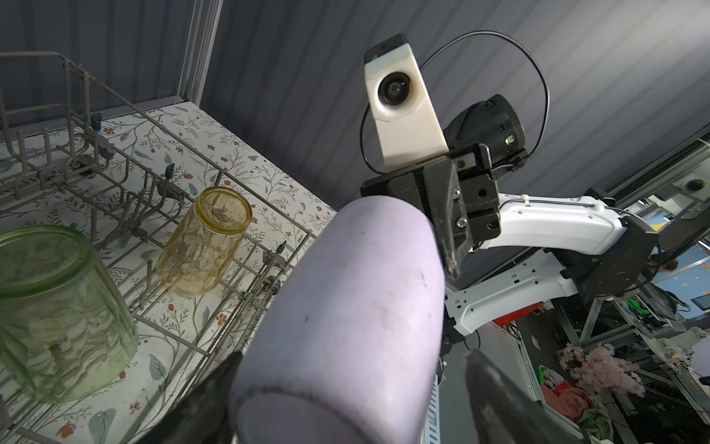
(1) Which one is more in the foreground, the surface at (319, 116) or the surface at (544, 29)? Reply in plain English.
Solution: Closer: the surface at (544, 29)
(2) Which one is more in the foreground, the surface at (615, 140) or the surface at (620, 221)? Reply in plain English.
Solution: Closer: the surface at (620, 221)
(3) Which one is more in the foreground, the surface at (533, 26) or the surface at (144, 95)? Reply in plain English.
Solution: Closer: the surface at (533, 26)
